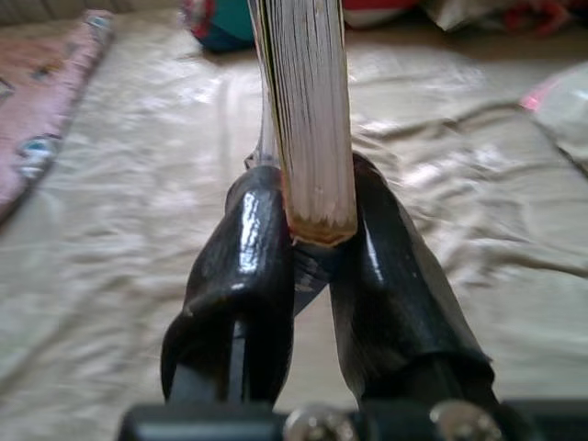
> How far back from the spot at (399, 190) is the spot at (479, 124) along the optical axis? Round it. Write numbers in words.
Ten centimetres
> Estimate depth: the spot at (457, 187). Round it. Write numbers in words.
Fifty-seven centimetres
> The spot at (537, 301) and the spot at (424, 404): which one is nearer to the camera?
The spot at (424, 404)
> The spot at (550, 251) — depth? Round it. Write numbers in words.
Forty-eight centimetres
> I'm wondering how far the spot at (424, 404) is from the spot at (399, 190). Round it. Write numbers in words.
Fifty-four centimetres
> The spot at (550, 251) to the spot at (457, 187), how far? Round it. Write numbers in words.
Fifteen centimetres
> Could you check if the spot at (162, 290) is closer to the camera than 70 centimetres?
Yes
